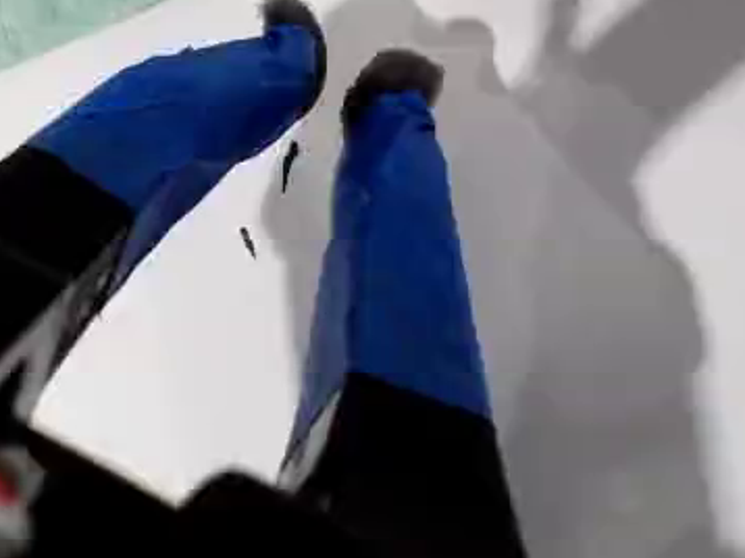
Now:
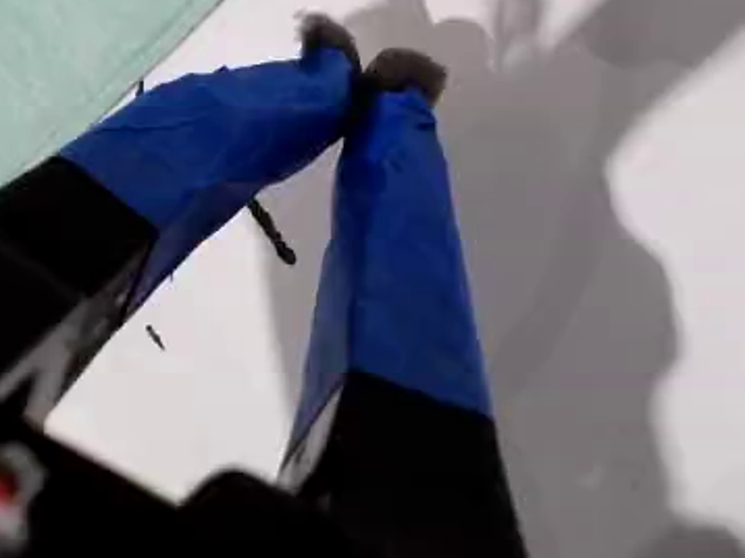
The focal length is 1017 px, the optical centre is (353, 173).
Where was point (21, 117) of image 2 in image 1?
out of view
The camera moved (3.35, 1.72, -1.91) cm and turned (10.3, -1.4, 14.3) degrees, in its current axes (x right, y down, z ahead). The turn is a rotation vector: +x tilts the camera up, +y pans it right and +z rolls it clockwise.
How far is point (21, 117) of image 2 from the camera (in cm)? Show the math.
Same point in image 1: out of view, so can't triangulate
Depth ≈ 26.1 cm
